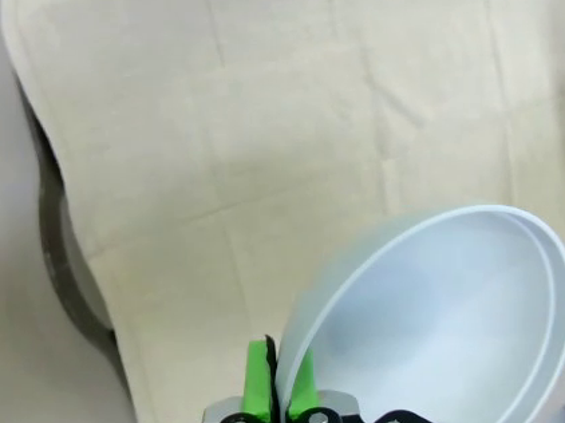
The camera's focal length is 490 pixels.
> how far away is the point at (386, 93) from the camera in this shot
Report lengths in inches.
12.6 in
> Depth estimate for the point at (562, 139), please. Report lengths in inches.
15.0 in
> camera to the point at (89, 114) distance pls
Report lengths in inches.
10.0 in
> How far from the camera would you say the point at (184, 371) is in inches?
11.5 in
